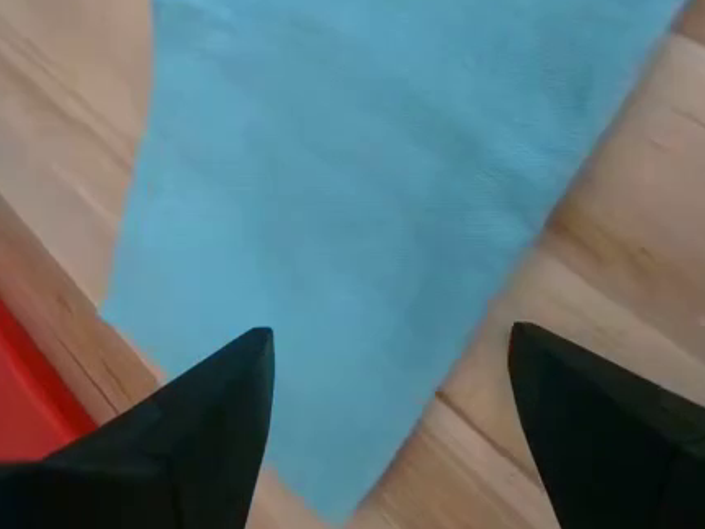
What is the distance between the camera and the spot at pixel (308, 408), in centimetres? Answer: Approx. 16.0 cm
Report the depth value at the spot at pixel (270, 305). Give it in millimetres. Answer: Approx. 160 mm
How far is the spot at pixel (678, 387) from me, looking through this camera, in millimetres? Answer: Approx. 101 mm
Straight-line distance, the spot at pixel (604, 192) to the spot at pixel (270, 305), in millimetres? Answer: Approx. 97 mm
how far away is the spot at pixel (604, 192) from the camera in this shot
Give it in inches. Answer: Approx. 4.0 in
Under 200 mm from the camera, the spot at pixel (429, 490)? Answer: Yep
